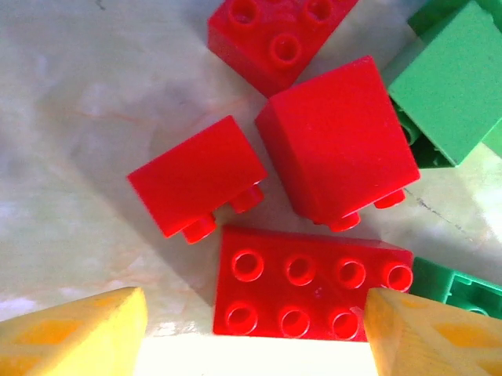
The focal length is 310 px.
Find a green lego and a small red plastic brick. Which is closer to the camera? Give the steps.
Green lego: pixel (436, 282), depth ~ 10.2 cm
Small red plastic brick: pixel (213, 170), depth ~ 8.0 cm
Comparison: 8.0 < 10.2
Closer: small red plastic brick
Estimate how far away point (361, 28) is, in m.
0.117
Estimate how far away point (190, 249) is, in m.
0.111
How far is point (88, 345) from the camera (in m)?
0.064
